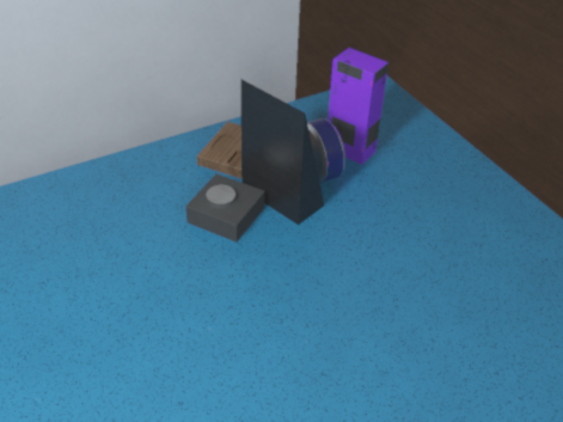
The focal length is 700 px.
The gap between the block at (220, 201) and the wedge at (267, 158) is 0.6 cm.
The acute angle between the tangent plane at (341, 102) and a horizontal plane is 90°.
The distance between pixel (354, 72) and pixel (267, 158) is 16.8 cm.
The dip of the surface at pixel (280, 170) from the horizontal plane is 90°.
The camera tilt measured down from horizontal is 43°.
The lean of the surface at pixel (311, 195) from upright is 0°.
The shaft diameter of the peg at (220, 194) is 3.8 cm.
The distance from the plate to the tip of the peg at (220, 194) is 0.8 cm.
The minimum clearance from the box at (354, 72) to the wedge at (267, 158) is 9.9 cm.
